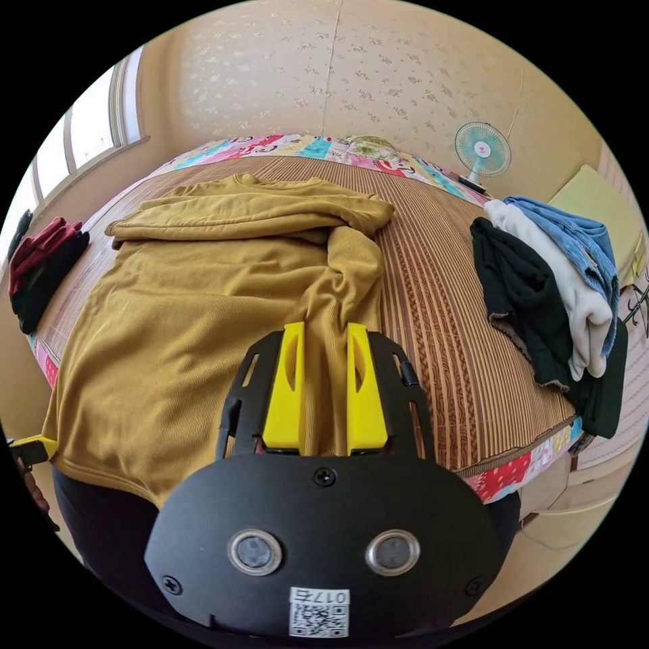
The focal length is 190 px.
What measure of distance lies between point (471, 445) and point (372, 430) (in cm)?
15.5

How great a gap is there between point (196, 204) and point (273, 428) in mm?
377

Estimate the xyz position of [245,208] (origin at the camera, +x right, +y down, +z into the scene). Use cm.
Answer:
(-11.3, -16.9, 22.2)

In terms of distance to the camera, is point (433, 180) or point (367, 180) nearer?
point (367, 180)

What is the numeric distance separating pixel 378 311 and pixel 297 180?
0.435 meters

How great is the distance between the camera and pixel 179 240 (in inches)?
8.60

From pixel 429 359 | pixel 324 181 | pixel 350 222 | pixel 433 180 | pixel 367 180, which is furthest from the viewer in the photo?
pixel 433 180

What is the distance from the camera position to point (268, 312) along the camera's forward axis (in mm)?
164

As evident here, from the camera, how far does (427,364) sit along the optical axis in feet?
0.561

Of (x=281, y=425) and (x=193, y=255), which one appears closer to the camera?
(x=281, y=425)

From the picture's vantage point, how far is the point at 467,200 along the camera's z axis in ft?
1.940

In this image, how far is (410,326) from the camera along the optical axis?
19.4cm

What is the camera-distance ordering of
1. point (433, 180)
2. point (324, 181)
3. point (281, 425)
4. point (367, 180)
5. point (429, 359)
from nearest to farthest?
point (281, 425), point (429, 359), point (324, 181), point (367, 180), point (433, 180)

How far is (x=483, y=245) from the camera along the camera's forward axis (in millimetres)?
308

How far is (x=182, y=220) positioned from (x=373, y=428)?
0.351 m

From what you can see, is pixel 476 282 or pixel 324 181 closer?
pixel 476 282

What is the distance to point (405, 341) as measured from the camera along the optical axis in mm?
183

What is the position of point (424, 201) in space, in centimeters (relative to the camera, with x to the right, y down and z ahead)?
(28.4, -36.8, 43.2)

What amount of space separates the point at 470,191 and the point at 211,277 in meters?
1.355

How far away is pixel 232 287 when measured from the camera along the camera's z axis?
175 millimetres

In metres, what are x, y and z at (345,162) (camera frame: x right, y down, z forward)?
(0.080, -0.657, 0.581)

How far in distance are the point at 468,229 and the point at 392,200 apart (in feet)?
0.746

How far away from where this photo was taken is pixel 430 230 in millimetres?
329
